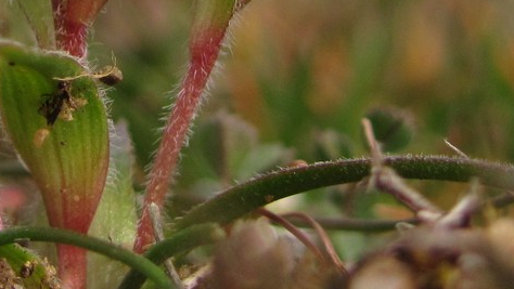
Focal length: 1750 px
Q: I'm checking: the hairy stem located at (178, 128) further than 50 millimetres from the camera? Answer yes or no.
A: yes
